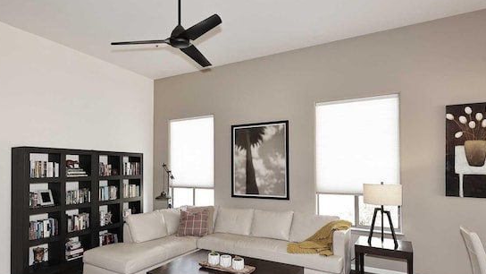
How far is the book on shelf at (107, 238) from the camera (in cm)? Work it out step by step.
Opposite edges: (98, 238), (117, 238)
Actual size ~ 34.3 cm
Size in pixels = 117 - 98 = 19 px
Focal length ~ 310 px
Depth = focal length * actual size / size in pixels = 310 * 34.3 / 19 = 559.6 cm
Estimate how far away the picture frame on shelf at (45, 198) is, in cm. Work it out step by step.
Opposite edges: (38, 198), (53, 198)
Actual size ~ 22.7 cm
Size in pixels = 53 - 38 = 15 px
Depth = focal length * actual size / size in pixels = 310 * 22.7 / 15 = 469.1 cm
